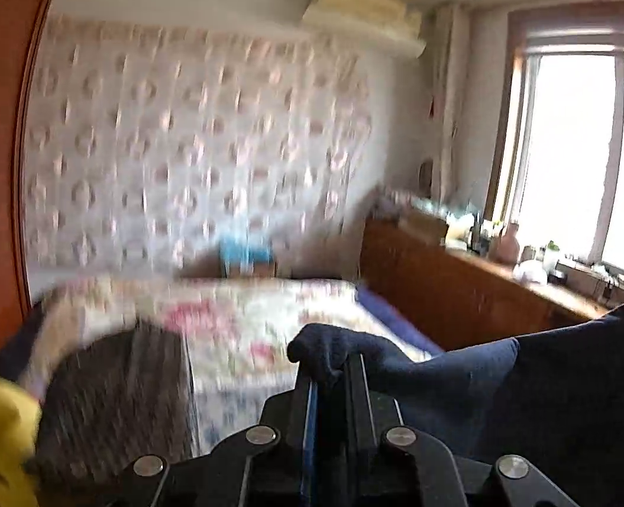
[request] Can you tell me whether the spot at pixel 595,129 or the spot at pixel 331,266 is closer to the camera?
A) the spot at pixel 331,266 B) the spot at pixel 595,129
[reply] B)
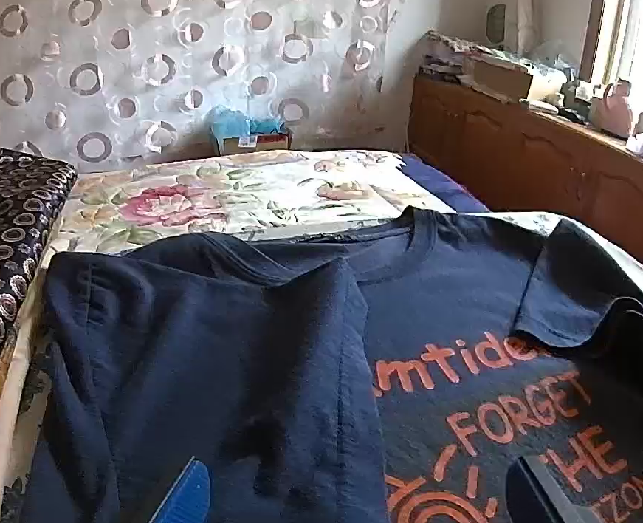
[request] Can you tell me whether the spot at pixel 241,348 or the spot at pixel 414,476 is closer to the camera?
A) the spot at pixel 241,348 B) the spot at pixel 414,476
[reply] B)
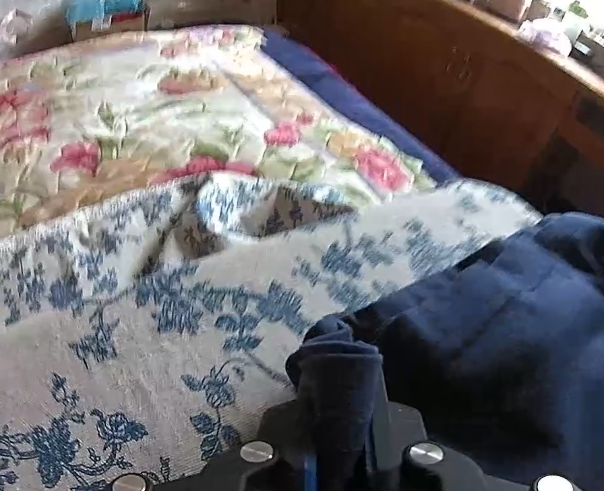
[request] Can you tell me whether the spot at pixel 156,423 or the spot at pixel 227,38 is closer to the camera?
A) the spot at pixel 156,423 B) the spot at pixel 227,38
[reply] A)
